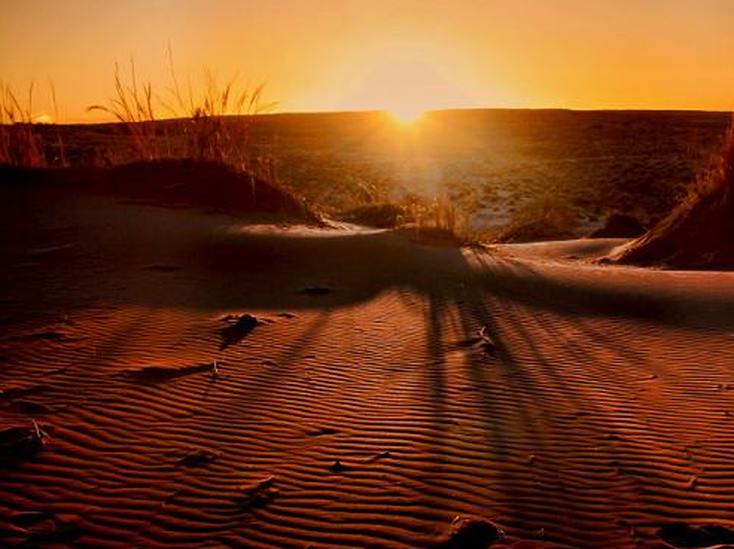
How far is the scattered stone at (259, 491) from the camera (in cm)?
298.8
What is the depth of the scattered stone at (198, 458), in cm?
325.2
